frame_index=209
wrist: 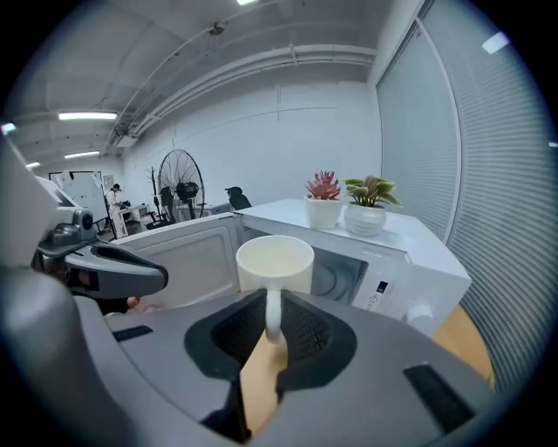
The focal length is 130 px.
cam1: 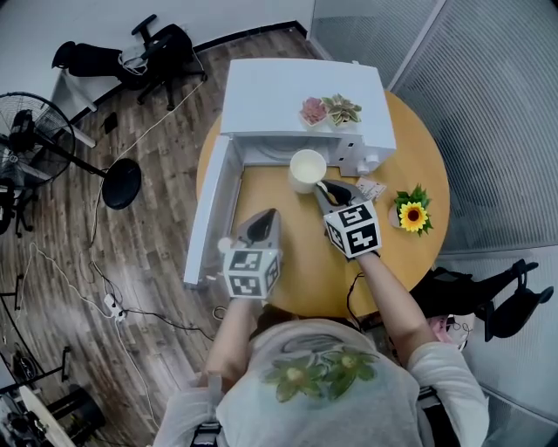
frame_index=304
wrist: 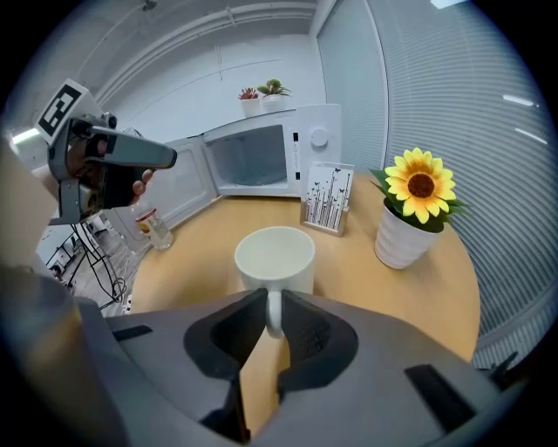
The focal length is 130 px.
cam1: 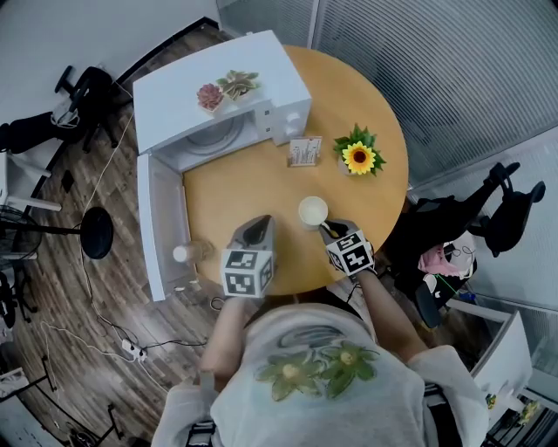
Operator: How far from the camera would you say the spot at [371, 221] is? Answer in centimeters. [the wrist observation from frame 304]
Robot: 28.3
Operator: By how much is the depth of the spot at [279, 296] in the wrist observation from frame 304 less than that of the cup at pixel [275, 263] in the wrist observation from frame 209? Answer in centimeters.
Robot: 3.8
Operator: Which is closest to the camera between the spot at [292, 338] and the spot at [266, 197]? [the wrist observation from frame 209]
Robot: spot at [292, 338]
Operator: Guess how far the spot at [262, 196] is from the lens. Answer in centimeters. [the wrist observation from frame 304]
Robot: 47.0
